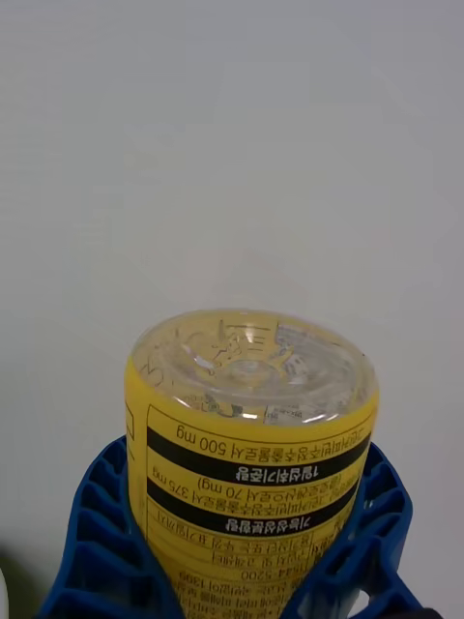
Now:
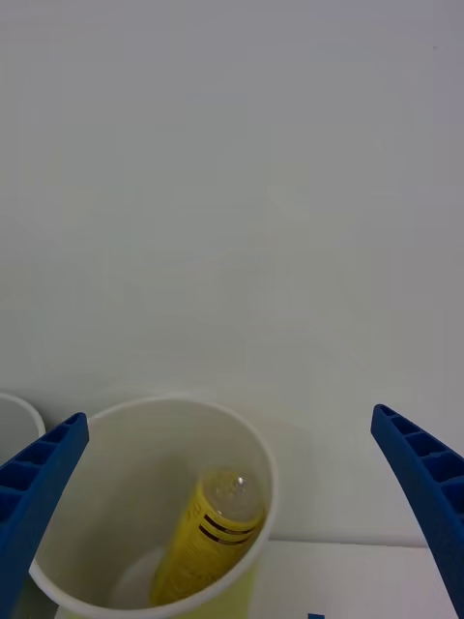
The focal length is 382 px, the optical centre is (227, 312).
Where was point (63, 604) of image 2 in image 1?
out of view
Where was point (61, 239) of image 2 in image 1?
[59, 347]
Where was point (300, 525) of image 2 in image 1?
out of view
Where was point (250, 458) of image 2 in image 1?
out of view
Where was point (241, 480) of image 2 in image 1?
out of view
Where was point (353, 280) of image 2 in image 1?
out of view
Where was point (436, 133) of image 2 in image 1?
out of view
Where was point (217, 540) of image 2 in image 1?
out of view
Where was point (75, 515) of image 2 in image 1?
out of view
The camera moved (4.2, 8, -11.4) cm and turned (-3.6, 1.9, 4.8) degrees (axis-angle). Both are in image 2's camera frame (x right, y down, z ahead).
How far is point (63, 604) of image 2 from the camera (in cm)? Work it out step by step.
Same point in image 1: out of view, so can't triangulate
Estimated depth: about 23.2 cm
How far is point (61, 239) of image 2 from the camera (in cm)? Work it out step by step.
Same point in image 1: (59, 347)
Lens distortion: small
With the camera's turn undone = (59, 347) rotated by (3.6, -1.9, -4.8) degrees = (47, 338)
Parallax in y = 338 - 239 = 99 px
Pixels from centre = 338 - 312 = 26 px
Depth = (focal length * move down - pixels from centre * move ahead) / parallax = (382 * 8 - 26 * (-11.4)) / 99 = (3056 - (-296.4)) / 99 = 3352.4 / 99 = 33.9 cm
